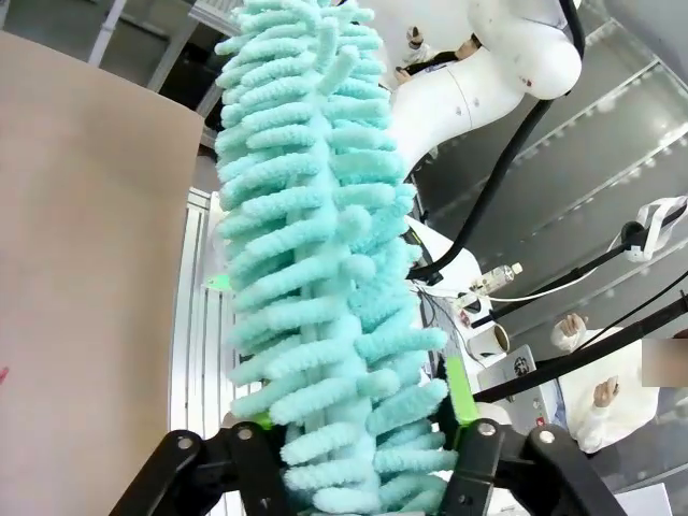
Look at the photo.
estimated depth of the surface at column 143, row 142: 0.6 metres.
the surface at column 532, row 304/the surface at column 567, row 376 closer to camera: The surface at column 567, row 376.
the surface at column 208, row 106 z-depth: 1.6 metres.
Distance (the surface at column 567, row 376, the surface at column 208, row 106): 1.9 metres.
